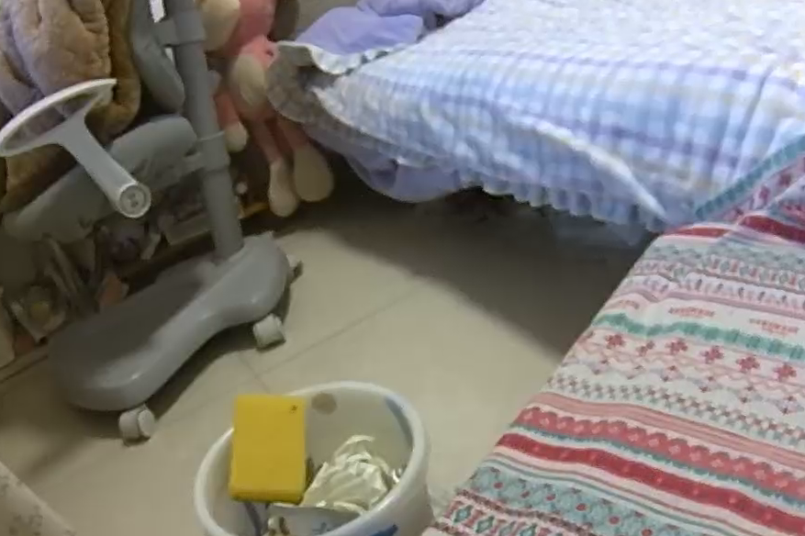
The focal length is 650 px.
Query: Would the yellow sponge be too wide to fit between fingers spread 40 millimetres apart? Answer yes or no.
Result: yes
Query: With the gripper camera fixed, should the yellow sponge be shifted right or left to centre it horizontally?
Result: right
